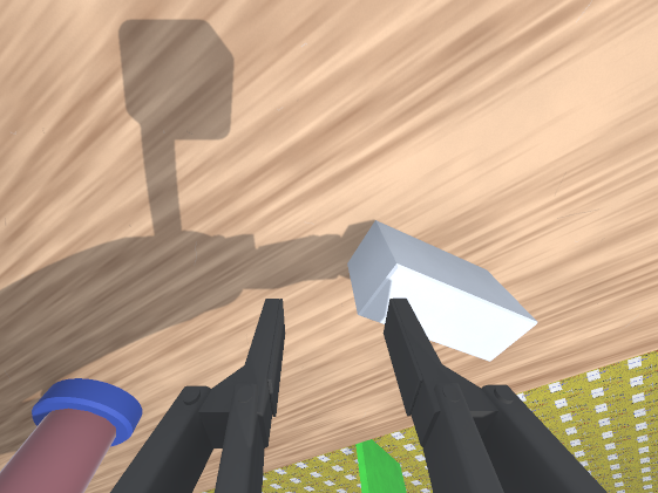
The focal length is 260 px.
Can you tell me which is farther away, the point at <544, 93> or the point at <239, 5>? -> The point at <544, 93>.
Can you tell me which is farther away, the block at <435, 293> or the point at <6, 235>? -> The point at <6, 235>.
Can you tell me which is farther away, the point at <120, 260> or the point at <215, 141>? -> The point at <120, 260>.
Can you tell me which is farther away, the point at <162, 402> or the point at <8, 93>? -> The point at <162, 402>.
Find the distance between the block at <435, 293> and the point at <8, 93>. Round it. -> 9 inches.
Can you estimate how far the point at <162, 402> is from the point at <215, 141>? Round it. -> 11 inches.
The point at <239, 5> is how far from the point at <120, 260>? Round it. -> 7 inches.
